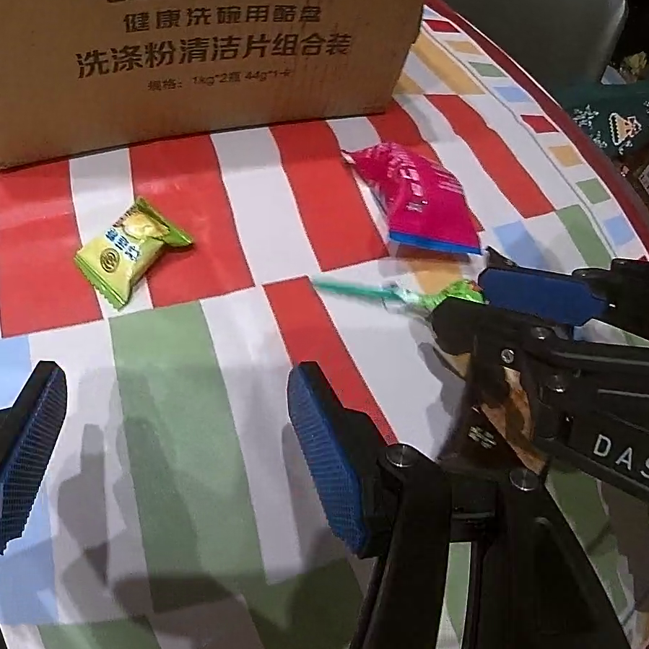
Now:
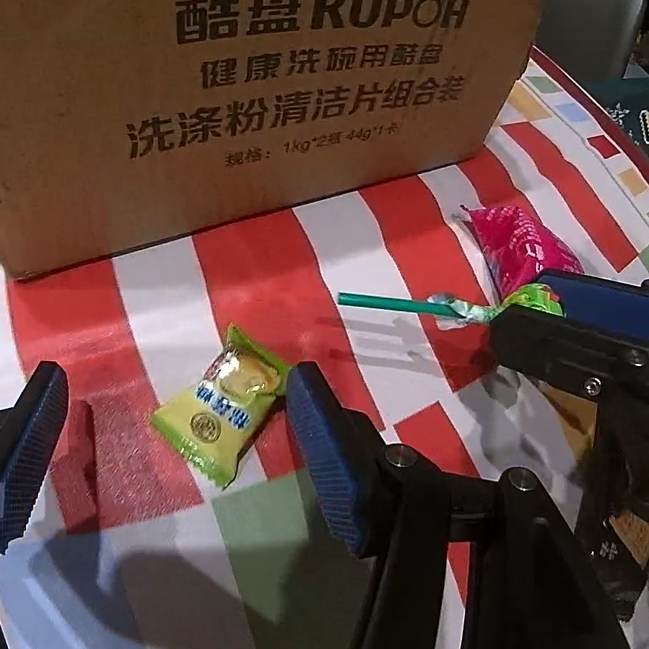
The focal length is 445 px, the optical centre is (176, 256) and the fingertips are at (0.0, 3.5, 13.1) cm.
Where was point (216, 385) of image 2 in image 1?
[119, 230]
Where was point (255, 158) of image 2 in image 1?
[171, 86]
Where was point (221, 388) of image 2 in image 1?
[123, 231]
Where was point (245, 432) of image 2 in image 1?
[136, 264]
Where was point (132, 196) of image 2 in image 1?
[81, 108]
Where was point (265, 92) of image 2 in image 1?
[172, 37]
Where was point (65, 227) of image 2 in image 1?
[35, 129]
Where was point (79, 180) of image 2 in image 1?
[45, 92]
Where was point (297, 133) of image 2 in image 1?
[202, 70]
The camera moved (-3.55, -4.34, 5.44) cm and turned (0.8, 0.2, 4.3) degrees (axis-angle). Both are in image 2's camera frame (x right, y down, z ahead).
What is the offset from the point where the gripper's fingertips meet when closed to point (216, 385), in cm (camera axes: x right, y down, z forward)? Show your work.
Match in image 1: (119, 230)
Lens distortion: small
Corrected for the turn = (119, 230) rotated by (-0.8, -0.2, -4.3) degrees = (116, 241)
Parallax in y = 241 − 385 = -144 px
Pixels from centre = 241 − 256 = -15 px
Depth = (focal length × move down − pixels from centre × move ahead) / parallax = (445 × (-4.34) − (-15) × 5.44) / (-144) = (-1931.3 − (-81.6)) / (-144) = -1849.7 / (-144) = 12.8 cm
Right of the camera = (x − centre x) × depth / focal length = (216 − 176) × 12.8 / 445 = 1.2 cm
Down from the camera = (y − centre y) × depth / focal length = (385 − 256) × 12.8 / 445 = 3.7 cm
Offset = (right, down, depth) − fingertips = (1.2, 3.7, 12.8) − (0.0, 3.5, 13.1) = (1.2, 0.2, -0.3) cm
Between the fingers? yes
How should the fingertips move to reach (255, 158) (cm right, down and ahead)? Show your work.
Match in image 1: (171, 86)
Lens distortion: small
Corrected for the turn = (171, 86) rotated by (-0.8, -0.2, -4.3) degrees = (157, 94)
Parallax in x = 157 − 255 = -98 px
Pixels from centre = 157 − 176 = -19 px
Depth = (focal length × move right − pixels from centre × move ahead) / parallax = (445 × (-3.55) − (-19) × 5.44) / (-98) = (-1579.75 − (-103.36)) / (-98) = -1476.39 / (-98) = 15.1 cm
Right of the camera = (x − centre x) × depth / focal length = (255 − 176) × 15.1 / 445 = 2.7 cm
Down from the camera = (y − centre y) × depth / focal length = (158 − 256) × 15.1 / 445 = -3.3 cm
Offset = (right, down, depth) − fingertips = (2.7, -3.3, 15.1) − (0.0, 3.5, 13.1) = (2.7, -6.8, 2.0) cm
Between the fingers? no
